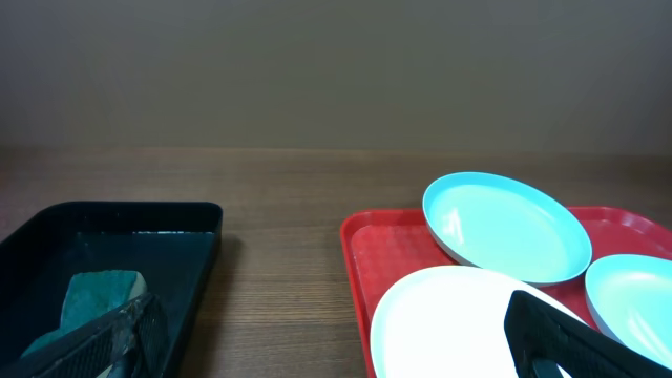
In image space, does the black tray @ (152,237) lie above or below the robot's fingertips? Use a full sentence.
The black tray @ (152,237) appears above the robot's fingertips in the image.
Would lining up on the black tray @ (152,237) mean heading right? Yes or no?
no
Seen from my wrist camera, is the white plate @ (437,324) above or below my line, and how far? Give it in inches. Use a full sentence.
The up/down move of the end effector in its own frame that lines it up with the white plate @ (437,324) is 6 inches down.
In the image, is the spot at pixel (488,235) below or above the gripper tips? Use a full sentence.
The spot at pixel (488,235) appears above the gripper tips in the image.
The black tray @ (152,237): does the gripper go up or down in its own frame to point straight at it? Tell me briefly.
The gripper should go down.
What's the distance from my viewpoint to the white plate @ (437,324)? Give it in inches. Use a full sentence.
The range from the camera to the white plate @ (437,324) is 12 inches.
